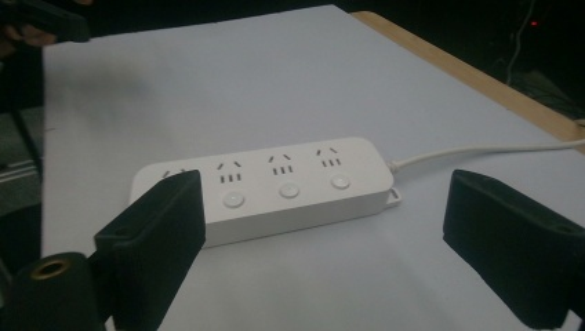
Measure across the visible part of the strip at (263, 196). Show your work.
Physical span: about 7.3 cm
Edges: (258, 150), (269, 235)
Span in pixels = sqrt((269 - 258)^2 + (235 - 150)^2) = 86 px
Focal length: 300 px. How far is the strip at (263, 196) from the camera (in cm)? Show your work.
Depth = focal length * physical span / span in pixels = 300 * 7.3 / 86 = 25.5 cm
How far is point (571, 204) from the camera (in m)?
0.28
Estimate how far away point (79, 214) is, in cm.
24.3
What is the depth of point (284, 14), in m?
0.58
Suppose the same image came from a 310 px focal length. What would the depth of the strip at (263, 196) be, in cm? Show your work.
Depth = focal length * physical span / span in pixels = 310 * 7.3 / 86 = 26.3 cm
